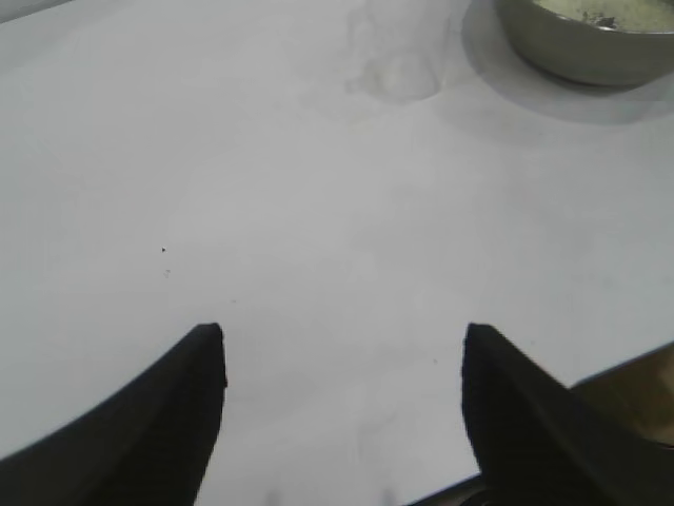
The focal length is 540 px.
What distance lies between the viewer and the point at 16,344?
1.247 ft

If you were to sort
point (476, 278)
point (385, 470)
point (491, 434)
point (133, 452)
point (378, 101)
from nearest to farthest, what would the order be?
point (133, 452), point (491, 434), point (385, 470), point (476, 278), point (378, 101)

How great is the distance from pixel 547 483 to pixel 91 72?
549mm

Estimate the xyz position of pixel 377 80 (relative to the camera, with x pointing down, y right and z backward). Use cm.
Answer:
(-13.9, 3.0, -48.0)

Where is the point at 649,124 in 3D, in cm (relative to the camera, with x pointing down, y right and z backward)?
(-8.9, 23.9, -42.9)

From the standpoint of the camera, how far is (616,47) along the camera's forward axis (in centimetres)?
37.1

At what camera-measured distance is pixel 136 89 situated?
50.0 cm

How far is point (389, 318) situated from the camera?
365 mm

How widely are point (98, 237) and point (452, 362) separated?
0.914ft

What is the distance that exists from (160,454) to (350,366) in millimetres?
271

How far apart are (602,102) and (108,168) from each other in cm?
40.8

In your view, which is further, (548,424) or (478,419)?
(478,419)

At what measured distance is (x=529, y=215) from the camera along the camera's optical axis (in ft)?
1.299

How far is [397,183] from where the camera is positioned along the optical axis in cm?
42.1

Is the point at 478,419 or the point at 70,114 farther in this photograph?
the point at 70,114

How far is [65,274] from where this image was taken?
0.405 metres

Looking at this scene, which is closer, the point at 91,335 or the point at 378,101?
the point at 91,335

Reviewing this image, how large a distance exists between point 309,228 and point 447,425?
0.168 m

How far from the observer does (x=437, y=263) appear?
38.3 cm

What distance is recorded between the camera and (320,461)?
0.323 meters

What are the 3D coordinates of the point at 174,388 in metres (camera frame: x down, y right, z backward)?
(0.025, -0.029, -0.092)

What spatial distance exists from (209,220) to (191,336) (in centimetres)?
31.9

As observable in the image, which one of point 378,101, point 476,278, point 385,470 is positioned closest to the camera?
point 385,470
